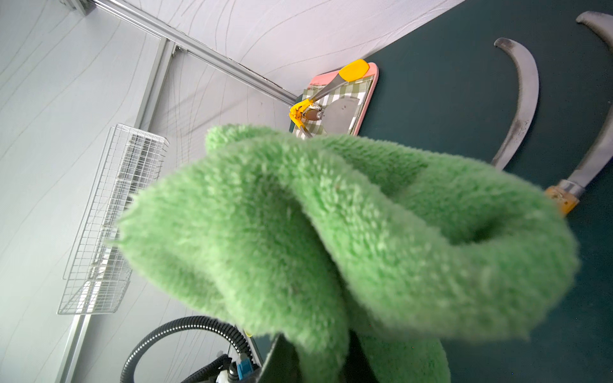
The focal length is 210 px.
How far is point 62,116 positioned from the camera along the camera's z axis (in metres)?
0.496

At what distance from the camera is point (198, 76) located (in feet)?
2.107

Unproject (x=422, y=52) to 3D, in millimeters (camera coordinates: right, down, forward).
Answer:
(189, -212, 362)

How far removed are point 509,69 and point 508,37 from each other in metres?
0.042

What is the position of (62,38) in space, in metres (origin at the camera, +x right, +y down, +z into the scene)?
(-0.568, -0.317, 0.490)

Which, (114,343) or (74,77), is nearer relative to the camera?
(74,77)

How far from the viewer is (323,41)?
499 millimetres

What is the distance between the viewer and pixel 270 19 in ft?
1.547

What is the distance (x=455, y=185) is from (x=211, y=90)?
29.50 inches

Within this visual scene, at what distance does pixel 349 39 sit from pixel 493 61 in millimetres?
298

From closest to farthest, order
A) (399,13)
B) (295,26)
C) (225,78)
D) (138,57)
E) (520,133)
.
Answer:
(520,133) → (399,13) → (295,26) → (138,57) → (225,78)

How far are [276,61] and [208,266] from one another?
67.0 cm

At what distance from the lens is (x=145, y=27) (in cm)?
54.7

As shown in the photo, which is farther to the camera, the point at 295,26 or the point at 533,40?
the point at 295,26

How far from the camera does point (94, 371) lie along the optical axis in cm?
55.7

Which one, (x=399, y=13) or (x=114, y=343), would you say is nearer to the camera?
(x=399, y=13)

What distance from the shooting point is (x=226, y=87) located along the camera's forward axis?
68.8 cm

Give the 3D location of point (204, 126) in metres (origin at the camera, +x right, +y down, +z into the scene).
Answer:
(-0.326, -0.176, 0.661)

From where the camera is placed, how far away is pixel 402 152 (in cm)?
7.3

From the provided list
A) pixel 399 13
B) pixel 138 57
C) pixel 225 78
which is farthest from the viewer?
pixel 225 78

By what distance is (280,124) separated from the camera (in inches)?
31.28

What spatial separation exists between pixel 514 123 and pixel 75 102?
0.832 meters

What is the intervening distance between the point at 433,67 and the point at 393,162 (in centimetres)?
35.6
